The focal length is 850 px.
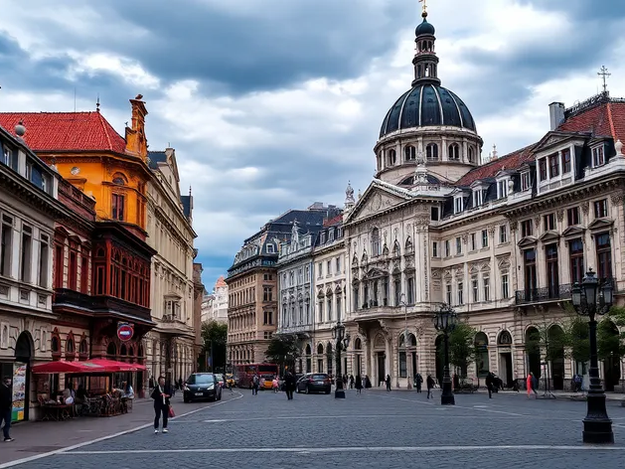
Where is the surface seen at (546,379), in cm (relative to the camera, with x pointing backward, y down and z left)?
(-6098, 1038, -1684)

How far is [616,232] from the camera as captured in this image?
54.5 m

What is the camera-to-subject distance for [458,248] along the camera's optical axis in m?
77.7

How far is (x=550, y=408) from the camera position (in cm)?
3929

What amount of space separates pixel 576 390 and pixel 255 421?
106 ft

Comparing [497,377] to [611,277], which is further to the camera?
[497,377]

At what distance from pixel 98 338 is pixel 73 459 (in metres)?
25.3

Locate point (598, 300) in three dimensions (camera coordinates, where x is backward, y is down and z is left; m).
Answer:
(-24.19, 1.88, -8.15)

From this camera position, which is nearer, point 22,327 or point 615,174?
point 22,327

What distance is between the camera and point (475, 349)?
220ft

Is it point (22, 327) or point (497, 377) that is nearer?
point (22, 327)

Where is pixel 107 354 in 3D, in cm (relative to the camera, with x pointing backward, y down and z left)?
(-4584, 647, 1105)

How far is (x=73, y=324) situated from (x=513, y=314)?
3864 cm

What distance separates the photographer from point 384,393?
66503 mm

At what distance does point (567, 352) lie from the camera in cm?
5429

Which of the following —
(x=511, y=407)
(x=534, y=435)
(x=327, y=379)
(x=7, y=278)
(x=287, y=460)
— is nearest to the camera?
(x=287, y=460)

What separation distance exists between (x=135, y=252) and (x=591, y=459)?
3902 centimetres

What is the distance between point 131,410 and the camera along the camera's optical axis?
41.1 metres

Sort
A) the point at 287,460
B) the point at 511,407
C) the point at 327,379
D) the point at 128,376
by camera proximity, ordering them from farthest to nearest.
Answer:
the point at 327,379 → the point at 128,376 → the point at 511,407 → the point at 287,460

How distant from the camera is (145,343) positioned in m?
58.8

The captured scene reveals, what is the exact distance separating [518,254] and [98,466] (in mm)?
52861

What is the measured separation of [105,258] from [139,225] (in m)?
12.4

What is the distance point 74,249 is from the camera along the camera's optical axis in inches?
1577
